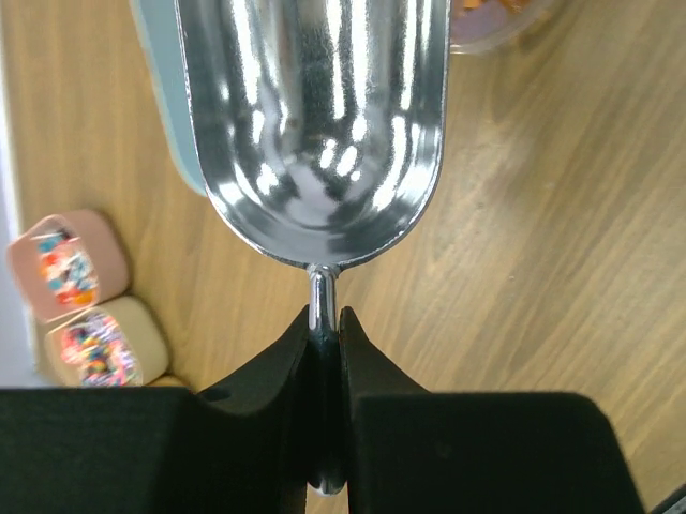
**If I'm looking through this camera, how far away is point column 176, row 227 (millimeters)? Digits only.**
394

**In this image, which is closer: point column 164, row 60 or point column 45, row 211?**
point column 164, row 60

**From the camera's point of view, is point column 281, row 101 or point column 14, row 342 farther away?**
point column 14, row 342

**Which is closer to where the photo was taken from, point column 26, row 217 or point column 86, row 152?**
point column 86, row 152

